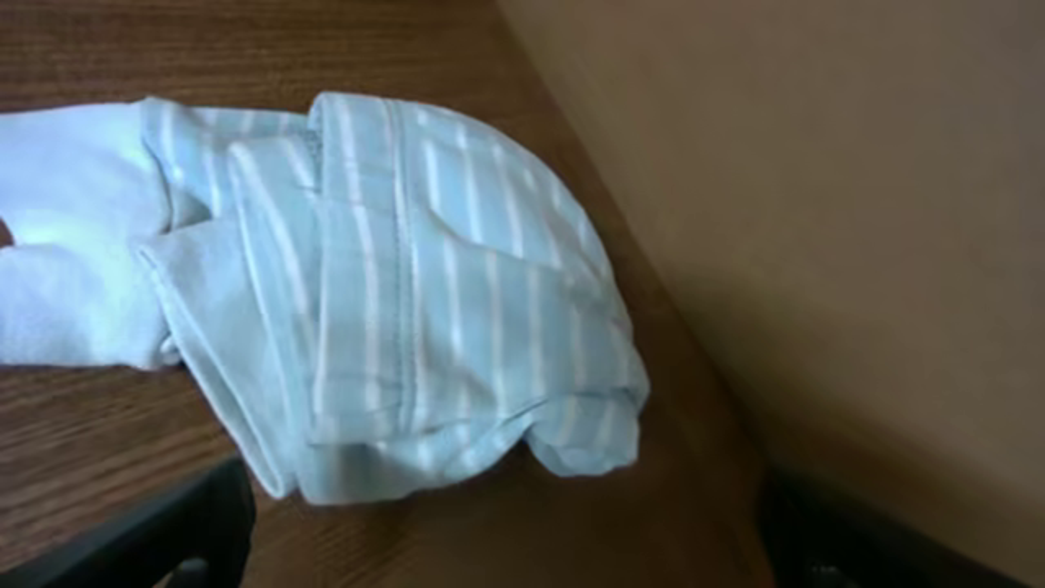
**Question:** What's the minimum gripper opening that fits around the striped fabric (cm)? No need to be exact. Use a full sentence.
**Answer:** The striped fabric measures 11 cm across.

